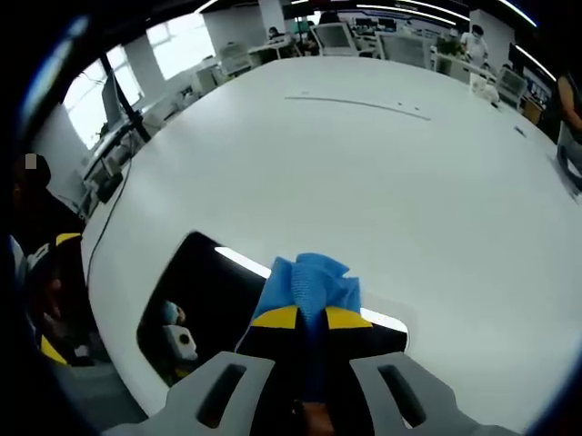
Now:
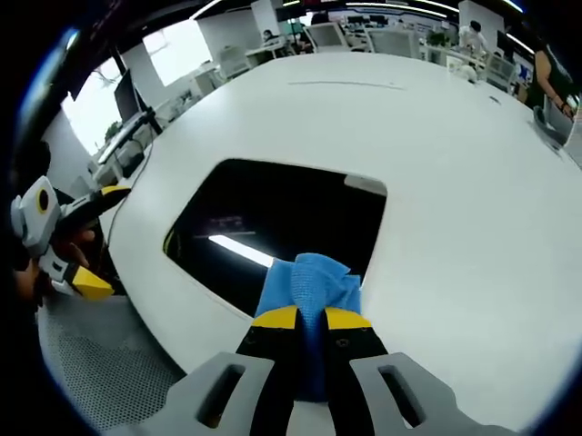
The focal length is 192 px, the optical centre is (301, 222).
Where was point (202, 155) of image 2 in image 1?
[170, 207]
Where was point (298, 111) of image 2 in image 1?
[295, 150]
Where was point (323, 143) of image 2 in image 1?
[327, 228]
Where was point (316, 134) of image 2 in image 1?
[317, 207]
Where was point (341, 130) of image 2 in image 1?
[355, 201]
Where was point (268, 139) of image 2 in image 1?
[250, 202]
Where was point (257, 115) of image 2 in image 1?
[241, 149]
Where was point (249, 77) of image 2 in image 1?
[247, 82]
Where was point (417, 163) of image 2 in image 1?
[452, 276]
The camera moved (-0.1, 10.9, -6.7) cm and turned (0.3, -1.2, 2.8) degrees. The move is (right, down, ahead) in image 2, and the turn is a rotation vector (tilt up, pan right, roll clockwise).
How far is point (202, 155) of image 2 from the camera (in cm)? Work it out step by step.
Same point in image 1: (170, 207)
Lens distortion: too large to triangulate
Depth by eye ≈ 29.4 cm
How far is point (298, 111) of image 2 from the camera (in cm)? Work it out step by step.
Same point in image 1: (295, 150)
Lens distortion: too large to triangulate
Depth by eye ≈ 30.3 cm
